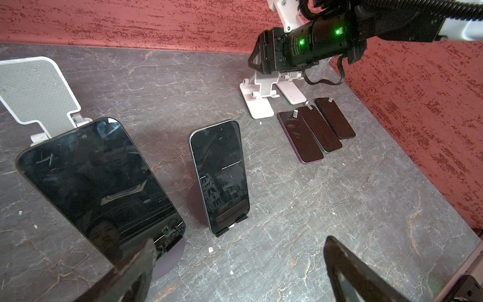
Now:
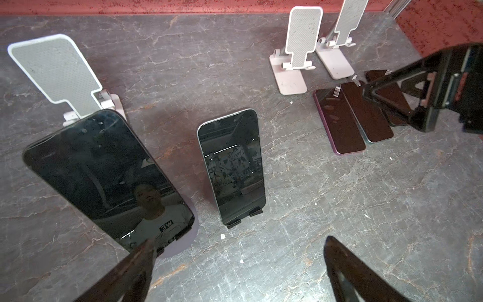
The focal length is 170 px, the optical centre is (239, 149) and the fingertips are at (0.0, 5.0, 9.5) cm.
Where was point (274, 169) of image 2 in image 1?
[252, 180]
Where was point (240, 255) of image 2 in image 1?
[229, 266]
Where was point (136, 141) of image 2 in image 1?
[134, 148]
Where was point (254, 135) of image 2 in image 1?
[238, 143]
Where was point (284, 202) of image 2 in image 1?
[264, 209]
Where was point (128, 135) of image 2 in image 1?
[126, 142]
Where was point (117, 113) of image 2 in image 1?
[117, 121]
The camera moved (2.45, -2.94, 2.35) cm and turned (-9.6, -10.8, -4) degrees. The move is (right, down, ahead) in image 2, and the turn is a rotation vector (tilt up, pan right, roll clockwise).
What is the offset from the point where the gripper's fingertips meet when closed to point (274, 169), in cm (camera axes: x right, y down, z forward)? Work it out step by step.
Match in image 1: (252, 180)
Lens distortion: small, but non-square pixels can throw off triangulation
Estimated depth ~ 31.3 cm
Right of the camera ~ 6.4 cm
Down from the camera ~ 3.4 cm
Offset = (right, down, depth) - fingertips = (6.4, 3.4, 31.3) - (0.0, 5.0, 9.5) = (6.4, -1.6, 21.8) cm
Is that point where the fingertips would close? no
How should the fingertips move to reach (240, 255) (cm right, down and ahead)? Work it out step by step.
Match in image 1: (229, 266)
Lens distortion: small
Corrected for the turn = (229, 266) rotated by (9.6, 10.8, 4) degrees = (254, 228)
Disparity in y = 228 - 255 = -27 px
Pixels from centre = 228 - 149 = 79 px
Depth = (focal length * move down - pixels from centre * move ahead) / disparity = (170 * (-2.94) - 79 * 2.35) / (-27) = (-499.8 - 185.65) / (-27) = -685.45 / (-27) = 25.4 cm
Right of the camera ~ 0.1 cm
Down from the camera ~ 14.8 cm
Offset = (right, down, depth) - fingertips = (0.1, 14.8, 25.4) - (0.0, 5.0, 9.5) = (0.1, 9.8, 15.9) cm
Is that point where the fingertips would close? no
